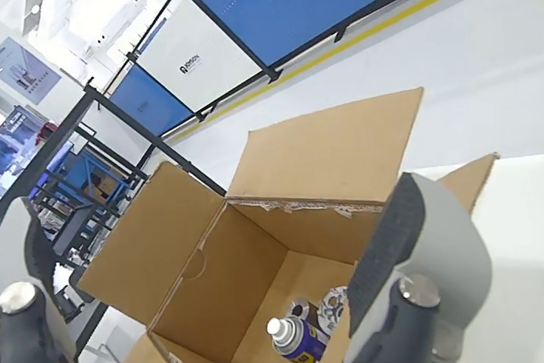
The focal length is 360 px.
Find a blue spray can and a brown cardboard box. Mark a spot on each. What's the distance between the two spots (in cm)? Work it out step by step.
Blue spray can: at (299, 341), depth ≈ 36.5 cm
Brown cardboard box: at (201, 266), depth ≈ 53.1 cm
Offset across the image ≈ 11.4 cm
Depth offset = 53.1 − 36.5 = 16.6 cm
Distance = √(offset across the image² + depth offset²) = √(11.4² + 16.6²) = 20.1 cm
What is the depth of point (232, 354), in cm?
53.7
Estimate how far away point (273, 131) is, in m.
0.530
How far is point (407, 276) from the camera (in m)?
0.074
